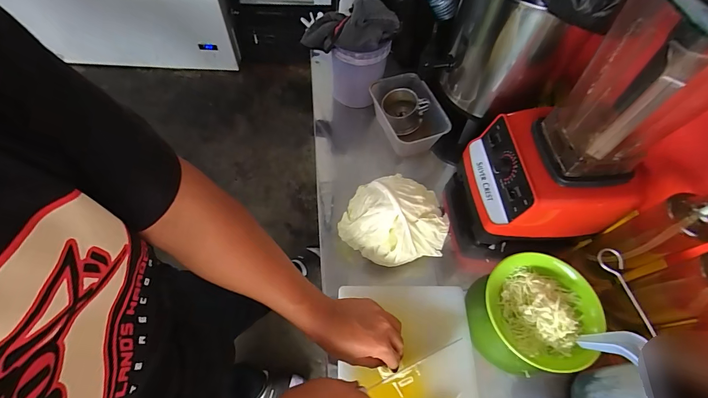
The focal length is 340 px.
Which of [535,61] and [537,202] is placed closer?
[537,202]

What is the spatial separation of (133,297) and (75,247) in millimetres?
95

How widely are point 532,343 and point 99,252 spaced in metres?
0.555

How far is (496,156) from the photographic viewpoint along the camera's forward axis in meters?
0.561

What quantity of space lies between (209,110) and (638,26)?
182.2cm

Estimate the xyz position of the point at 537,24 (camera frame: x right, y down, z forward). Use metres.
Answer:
(0.275, -0.262, 0.507)

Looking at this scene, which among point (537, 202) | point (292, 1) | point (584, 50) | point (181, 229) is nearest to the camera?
point (181, 229)

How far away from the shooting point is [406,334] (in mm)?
523

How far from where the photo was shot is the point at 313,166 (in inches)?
65.90

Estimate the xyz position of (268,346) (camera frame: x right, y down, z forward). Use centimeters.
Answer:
(-30.9, 53.3, 122.1)

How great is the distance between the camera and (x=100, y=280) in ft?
0.815

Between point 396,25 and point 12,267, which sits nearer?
point 12,267

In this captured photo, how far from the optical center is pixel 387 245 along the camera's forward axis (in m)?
0.528

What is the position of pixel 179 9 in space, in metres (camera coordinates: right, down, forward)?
(-0.779, -0.846, 1.502)

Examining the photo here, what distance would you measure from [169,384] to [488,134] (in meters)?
0.574

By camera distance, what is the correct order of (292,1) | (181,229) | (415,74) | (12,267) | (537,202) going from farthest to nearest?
1. (292,1)
2. (415,74)
3. (537,202)
4. (181,229)
5. (12,267)

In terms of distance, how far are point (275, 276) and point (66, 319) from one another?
0.631 ft

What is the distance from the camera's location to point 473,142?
61.4 cm

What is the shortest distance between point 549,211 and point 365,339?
327 millimetres

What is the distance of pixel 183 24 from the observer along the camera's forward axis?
1.569m

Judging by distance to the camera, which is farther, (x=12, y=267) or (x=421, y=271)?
(x=421, y=271)

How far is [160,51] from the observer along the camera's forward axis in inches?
65.99

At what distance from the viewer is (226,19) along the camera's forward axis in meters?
1.584
